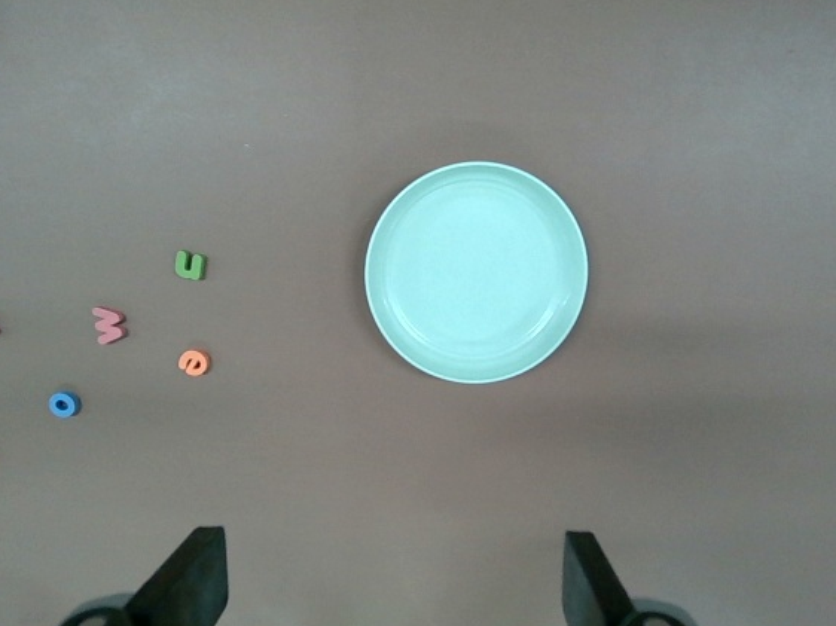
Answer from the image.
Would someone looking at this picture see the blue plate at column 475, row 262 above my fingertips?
Yes.

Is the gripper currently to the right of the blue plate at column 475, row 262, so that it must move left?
No

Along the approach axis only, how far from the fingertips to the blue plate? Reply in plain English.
Still 37.8 cm.

